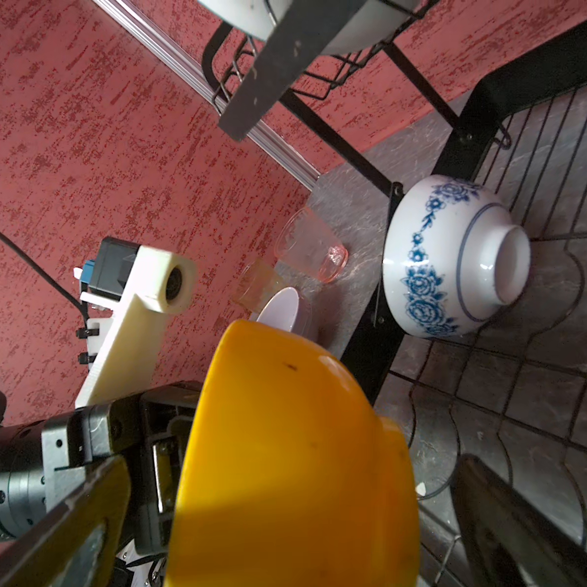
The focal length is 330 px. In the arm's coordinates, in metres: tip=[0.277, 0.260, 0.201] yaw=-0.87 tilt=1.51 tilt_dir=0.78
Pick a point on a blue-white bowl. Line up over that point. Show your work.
Blue-white bowl: pixel (448, 257)
Where the gripper would land: below the image
Gap right in the image ≈ 0.062 m
Gap up in the image ≈ 0.131 m
Image right, in the arm's axes = (cos(yaw), sin(yaw)) = (cos(-0.87), sin(-0.87)) = (0.645, -0.764)
Image up, in the arm's axes = (-sin(yaw), cos(yaw)) = (0.764, 0.645)
Move = gap right * image right + gap up * image up = 0.062 * (0.645, -0.764) + 0.131 * (0.764, 0.645) = (0.140, 0.037) m
Goal = tip + move = (0.277, 0.260) + (0.140, 0.037) = (0.417, 0.297) m
Distance to move = sqrt(0.140^2 + 0.037^2) = 0.145 m
Lined up already (within 0.02 m)? 0.145 >= 0.02, so no
